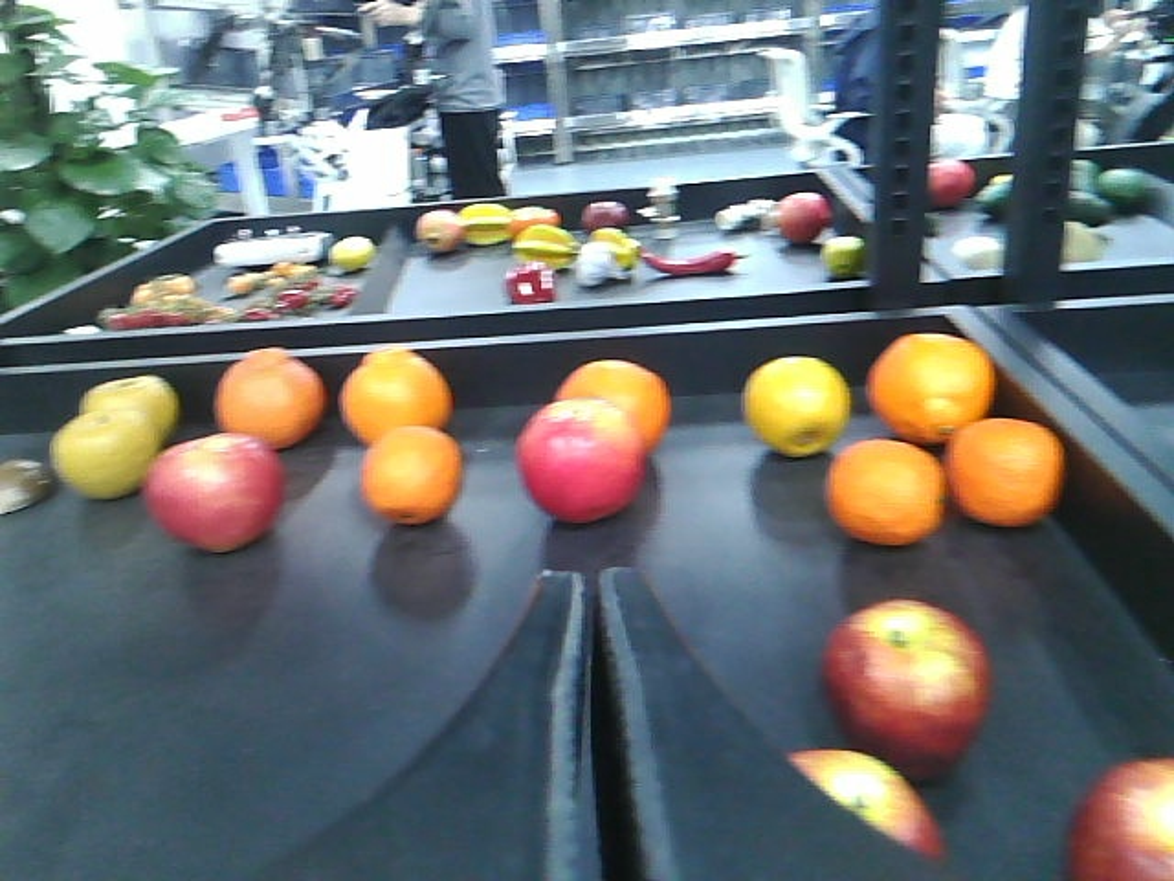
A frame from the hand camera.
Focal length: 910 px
* **the lemon at [797, 399] width (real):** 8.8 centimetres
* **3D dist the red apple at [213, 487] to the lemon at [797, 399]:** 44.5 centimetres
